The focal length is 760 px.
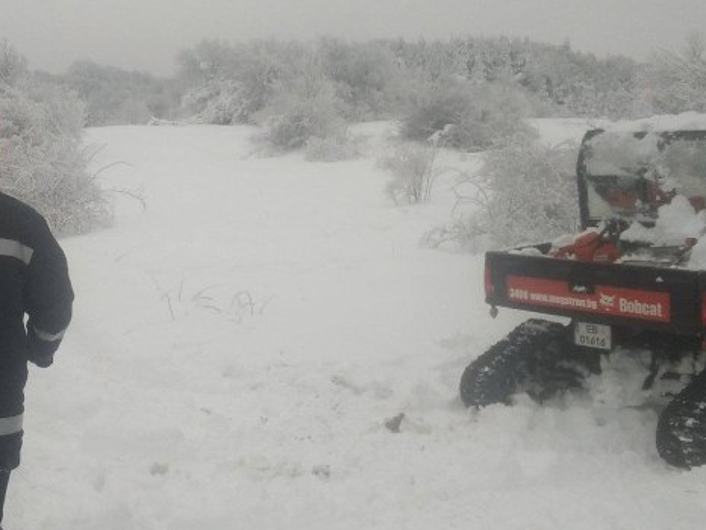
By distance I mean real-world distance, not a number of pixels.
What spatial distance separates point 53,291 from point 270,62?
29735mm

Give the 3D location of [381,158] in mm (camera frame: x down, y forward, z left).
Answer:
(-2790, 19783, -708)

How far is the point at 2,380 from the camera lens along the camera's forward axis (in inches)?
107

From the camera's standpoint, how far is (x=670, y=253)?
18.0 ft

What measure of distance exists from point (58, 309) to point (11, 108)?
43.0ft

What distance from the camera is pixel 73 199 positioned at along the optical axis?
12.9 metres

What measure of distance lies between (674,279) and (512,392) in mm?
1391

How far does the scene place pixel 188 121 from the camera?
3357 centimetres

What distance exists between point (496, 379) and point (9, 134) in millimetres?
12200

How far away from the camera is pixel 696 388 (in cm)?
454

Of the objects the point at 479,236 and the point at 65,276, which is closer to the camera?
the point at 65,276

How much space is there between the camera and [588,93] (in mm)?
41977

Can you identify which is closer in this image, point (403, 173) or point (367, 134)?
point (403, 173)

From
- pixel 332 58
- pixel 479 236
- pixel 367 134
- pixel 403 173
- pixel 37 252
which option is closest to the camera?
pixel 37 252

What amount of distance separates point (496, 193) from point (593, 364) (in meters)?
6.47

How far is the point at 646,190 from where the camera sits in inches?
232

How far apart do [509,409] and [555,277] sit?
2.98 feet

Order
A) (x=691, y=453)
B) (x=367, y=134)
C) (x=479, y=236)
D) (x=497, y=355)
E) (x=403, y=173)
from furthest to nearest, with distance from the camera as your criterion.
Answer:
(x=367, y=134)
(x=403, y=173)
(x=479, y=236)
(x=497, y=355)
(x=691, y=453)

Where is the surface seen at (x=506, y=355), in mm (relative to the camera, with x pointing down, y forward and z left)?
(600, 5280, -1024)

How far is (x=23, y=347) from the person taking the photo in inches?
110

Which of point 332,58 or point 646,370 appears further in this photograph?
point 332,58

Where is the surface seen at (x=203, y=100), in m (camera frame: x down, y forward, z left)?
(-7.88, 35.54, 7.14)

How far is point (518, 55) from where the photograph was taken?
53107 millimetres
